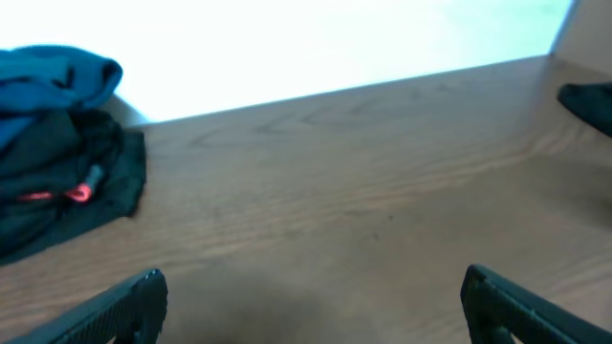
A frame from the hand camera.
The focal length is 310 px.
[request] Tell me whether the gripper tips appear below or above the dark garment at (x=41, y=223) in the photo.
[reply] The gripper tips appear below the dark garment at (x=41, y=223) in the photo.
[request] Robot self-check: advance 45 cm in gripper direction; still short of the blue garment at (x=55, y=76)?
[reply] no
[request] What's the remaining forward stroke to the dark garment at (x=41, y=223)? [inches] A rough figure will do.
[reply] I'd say 8 in.
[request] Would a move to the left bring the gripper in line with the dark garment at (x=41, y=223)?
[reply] yes
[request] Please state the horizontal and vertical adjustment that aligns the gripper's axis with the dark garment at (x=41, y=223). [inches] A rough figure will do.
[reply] It's 11 in to the left and 5 in down.
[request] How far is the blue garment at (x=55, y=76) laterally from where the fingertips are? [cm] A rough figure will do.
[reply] That's 27 cm to the left.
